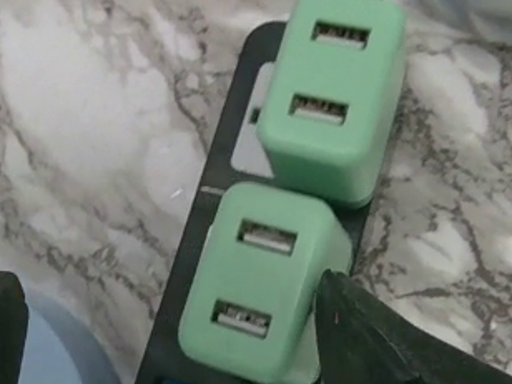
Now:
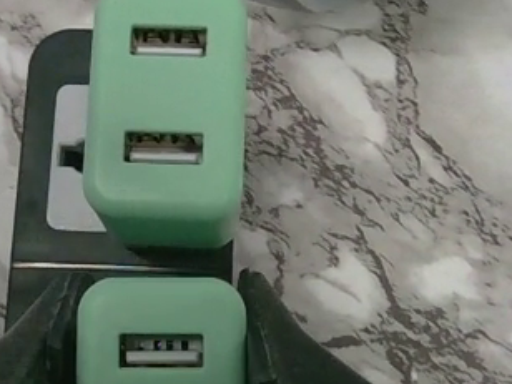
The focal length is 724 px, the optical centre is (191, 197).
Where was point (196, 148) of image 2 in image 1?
[342, 114]
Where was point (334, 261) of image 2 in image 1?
[433, 227]
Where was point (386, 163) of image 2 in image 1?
[484, 151]
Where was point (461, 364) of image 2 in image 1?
out of view
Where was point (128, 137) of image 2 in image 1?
[295, 98]
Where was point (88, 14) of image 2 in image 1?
[243, 11]
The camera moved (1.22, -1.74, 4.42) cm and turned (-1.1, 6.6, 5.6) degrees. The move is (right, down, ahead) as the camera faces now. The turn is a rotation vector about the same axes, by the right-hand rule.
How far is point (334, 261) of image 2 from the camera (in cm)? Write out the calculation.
Same point in image 1: (433, 227)
Lens distortion: small
With the camera's turn undone = (433, 227) rotated by (1.1, -6.6, -5.6) degrees = (344, 193)
Shift in y = 193 - 261 = -68 px
Pixels from centre = 193 - 197 = -4 px
Depth = (focal length · move down - pixels from centre · move ahead) / shift = (724 · (-1.74) - (-4) · 4.42) / (-68) = (-1259.76 - (-17.68)) / (-68) = -1242.08 / (-68) = 18.3 cm
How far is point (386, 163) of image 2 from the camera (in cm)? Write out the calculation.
Same point in image 1: (484, 151)
Lens distortion: small
With the camera's turn undone = (484, 151) rotated by (1.1, -6.6, -5.6) degrees = (385, 116)
Shift in y = 116 - 163 = -47 px
Pixels from centre = 116 - 197 = -81 px
Depth = (focal length · move down - pixels from centre · move ahead) / shift = (724 · (-1.74) - (-81) · 4.42) / (-47) = (-1259.76 - (-358.02)) / (-47) = -901.74 / (-47) = 19.2 cm
